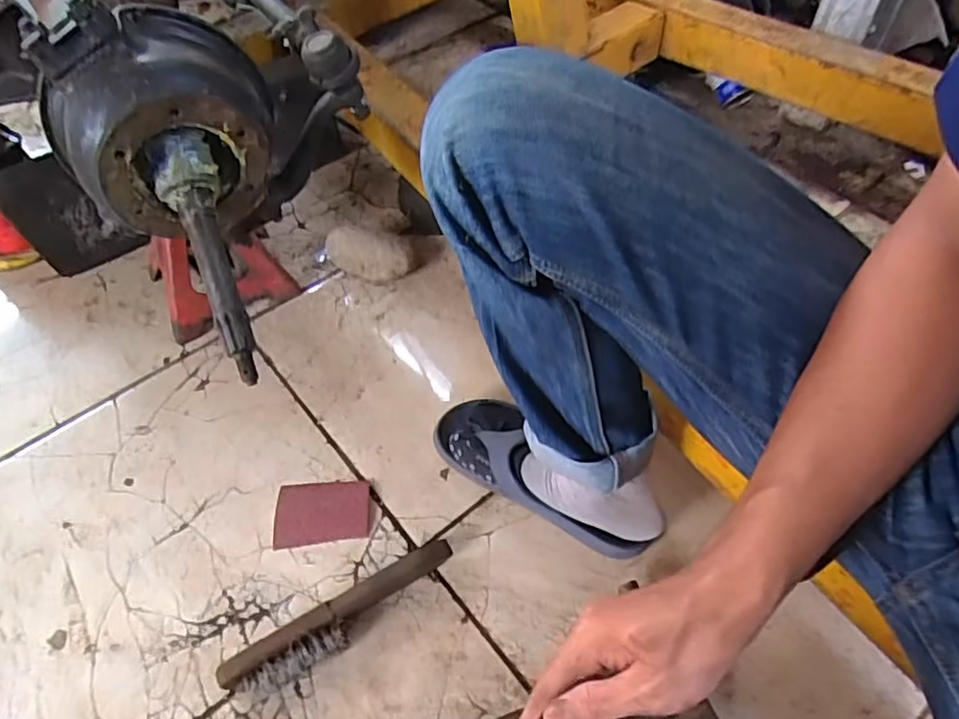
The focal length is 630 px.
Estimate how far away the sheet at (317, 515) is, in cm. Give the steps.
Edge pixels: (273, 518), (374, 510)
Physical size parallel to the image plane ≈ 11.1 cm
Size in the image = √((374 - 273)² + (518 - 510)²) = 101 px
Depth = focal length × physical size / size in the image = 630 × 11.1 / 101 = 69.2 cm
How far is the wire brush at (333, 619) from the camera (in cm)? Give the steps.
Edge pixels: (218, 682), (448, 544)
Physical size parallel to the image plane ≈ 25.8 cm
Size in the image = √((448 - 218)² + (682 - 544)²) = 268 px
Depth = focal length × physical size / size in the image = 630 × 25.8 / 268 = 60.6 cm
